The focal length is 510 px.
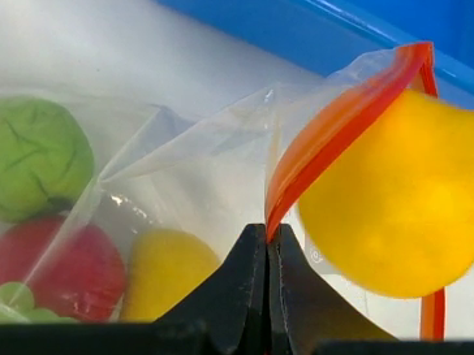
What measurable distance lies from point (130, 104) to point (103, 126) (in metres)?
0.03

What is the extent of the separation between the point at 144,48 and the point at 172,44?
0.87 inches

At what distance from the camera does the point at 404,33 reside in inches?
12.02

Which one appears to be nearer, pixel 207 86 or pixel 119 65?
pixel 119 65

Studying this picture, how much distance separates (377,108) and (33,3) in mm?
273

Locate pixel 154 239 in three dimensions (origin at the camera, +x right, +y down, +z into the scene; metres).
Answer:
(-0.052, 0.040, 0.327)

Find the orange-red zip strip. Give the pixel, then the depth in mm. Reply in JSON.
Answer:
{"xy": [329, 126], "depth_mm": 142}

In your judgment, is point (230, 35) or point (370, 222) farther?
point (230, 35)

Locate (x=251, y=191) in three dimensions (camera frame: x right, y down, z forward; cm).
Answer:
(1.2, 1.1, 38.6)

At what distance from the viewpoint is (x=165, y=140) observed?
0.36 m

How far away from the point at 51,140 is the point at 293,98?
7.80 inches

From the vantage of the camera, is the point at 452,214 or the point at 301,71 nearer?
the point at 452,214

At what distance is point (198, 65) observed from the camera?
0.38 metres

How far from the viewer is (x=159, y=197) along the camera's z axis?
0.35m

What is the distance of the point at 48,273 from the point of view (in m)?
0.28

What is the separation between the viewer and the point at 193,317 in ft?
0.27

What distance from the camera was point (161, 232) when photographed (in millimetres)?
339

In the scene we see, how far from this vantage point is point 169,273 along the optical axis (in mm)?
297
